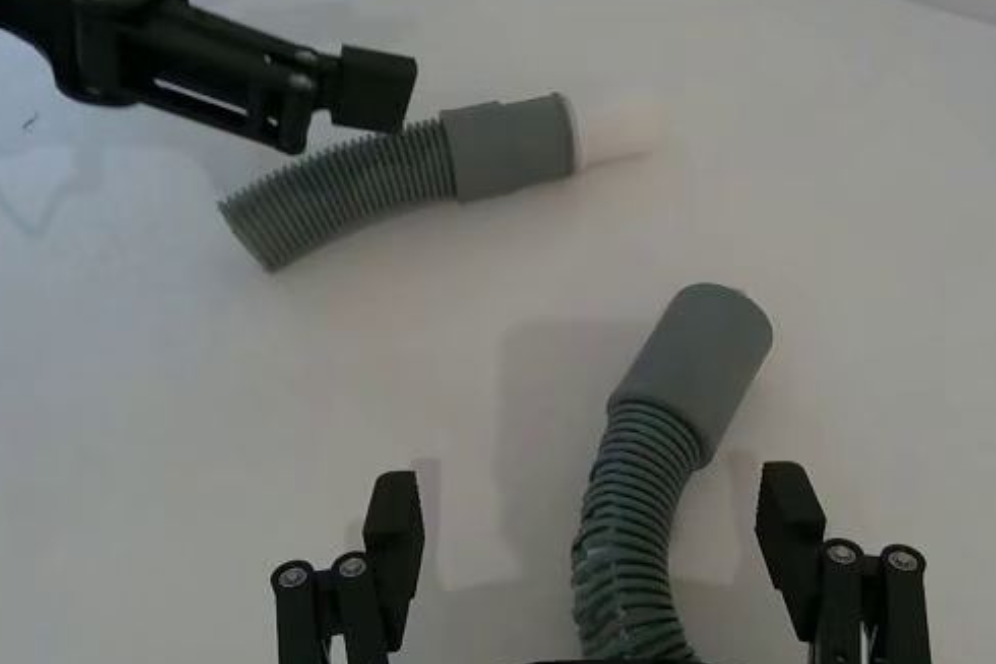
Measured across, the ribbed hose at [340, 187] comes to 0.9 inches.
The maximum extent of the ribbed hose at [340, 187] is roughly 2.7 inches.
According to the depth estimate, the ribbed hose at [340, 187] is 9.5 inches from the camera.
